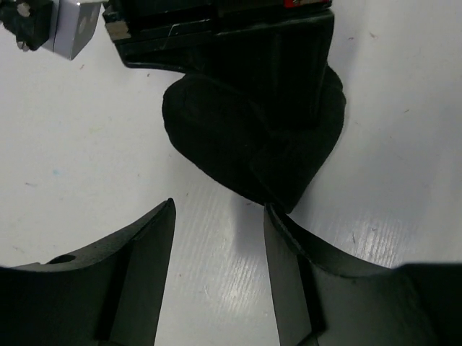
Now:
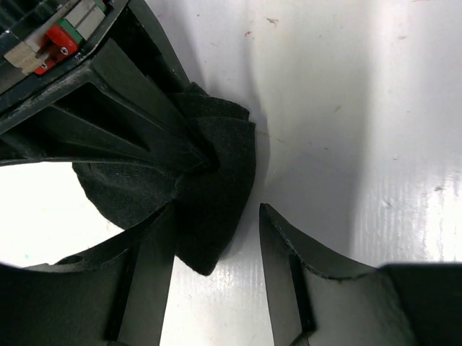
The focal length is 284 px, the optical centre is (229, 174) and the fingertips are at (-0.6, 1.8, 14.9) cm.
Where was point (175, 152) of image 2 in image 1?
[296, 105]
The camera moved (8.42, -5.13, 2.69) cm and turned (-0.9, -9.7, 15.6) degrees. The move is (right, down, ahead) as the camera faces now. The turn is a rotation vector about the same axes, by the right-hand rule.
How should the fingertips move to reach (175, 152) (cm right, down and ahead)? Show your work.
Match in image 1: (296, 105)
Lens distortion: small
With the camera's turn undone = (296, 105) rotated by (0.9, 9.7, -15.6) degrees = (326, 74)
Disparity in x = 326 − 175 = 151 px
Pixels from centre = 326 − 229 = 97 px
Depth = (focal length × move right − pixels from centre × move ahead) ÷ disparity = (284 × 8.42 − 97 × 2.69) ÷ 151 = (2391.28 − 260.93) ÷ 151 = 2130.35 ÷ 151 = 14.1 cm
Right of the camera = (x − centre x) × depth ÷ focal length = (175 − 229) × 14.1 ÷ 284 = -2.7 cm
Down from the camera = (y − centre y) × depth ÷ focal length = (152 − 174) × 14.1 ÷ 284 = -1.1 cm
From the fingertips = (right, down, depth) − fingertips = (-2.7, -1.1, 14.1) − (-0.6, 1.8, 14.9) = (-2.1, -2.9, -0.8) cm
Is that point where the fingertips would close? no
